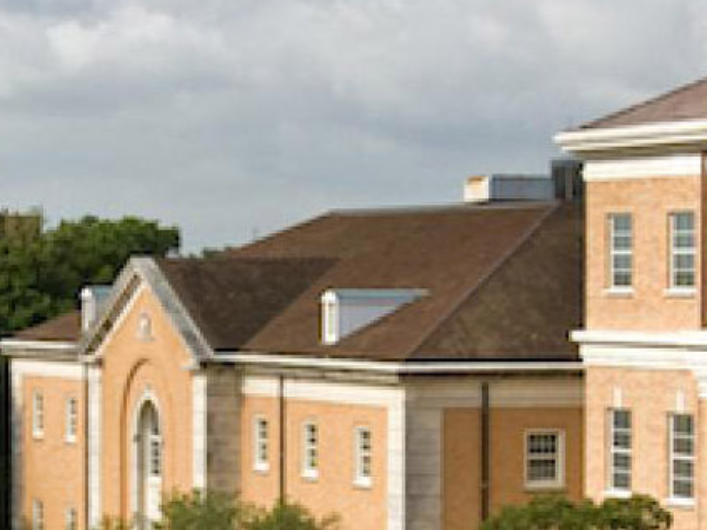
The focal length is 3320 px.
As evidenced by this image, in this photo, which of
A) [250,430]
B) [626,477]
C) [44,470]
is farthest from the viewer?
[44,470]

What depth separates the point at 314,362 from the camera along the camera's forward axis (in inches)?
2307

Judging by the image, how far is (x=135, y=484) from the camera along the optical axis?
6593 cm

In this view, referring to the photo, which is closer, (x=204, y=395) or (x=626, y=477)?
(x=626, y=477)

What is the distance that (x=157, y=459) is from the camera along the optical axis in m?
65.1

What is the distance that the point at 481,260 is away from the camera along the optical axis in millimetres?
59087

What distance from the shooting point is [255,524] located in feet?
168

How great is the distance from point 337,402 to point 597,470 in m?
6.85

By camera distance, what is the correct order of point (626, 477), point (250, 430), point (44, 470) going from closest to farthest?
point (626, 477)
point (250, 430)
point (44, 470)

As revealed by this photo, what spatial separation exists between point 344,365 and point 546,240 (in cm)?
423

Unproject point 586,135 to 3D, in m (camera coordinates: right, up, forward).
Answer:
(3.59, 2.01, 52.13)

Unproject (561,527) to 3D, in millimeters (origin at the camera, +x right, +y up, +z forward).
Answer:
(2568, -3271, 41894)

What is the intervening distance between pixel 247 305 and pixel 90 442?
6850 millimetres

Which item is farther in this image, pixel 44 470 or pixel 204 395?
pixel 44 470

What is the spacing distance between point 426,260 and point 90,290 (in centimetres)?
999

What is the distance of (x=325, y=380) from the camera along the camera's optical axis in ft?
192

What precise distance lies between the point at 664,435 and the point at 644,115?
4899 mm

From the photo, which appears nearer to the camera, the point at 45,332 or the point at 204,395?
the point at 204,395

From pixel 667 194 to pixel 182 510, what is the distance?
886 centimetres

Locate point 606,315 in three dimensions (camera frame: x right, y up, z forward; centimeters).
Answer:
(393, -79, 5268)

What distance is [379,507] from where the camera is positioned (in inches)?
2215

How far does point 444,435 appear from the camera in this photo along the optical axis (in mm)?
55633

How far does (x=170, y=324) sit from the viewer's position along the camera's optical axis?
63.7 meters
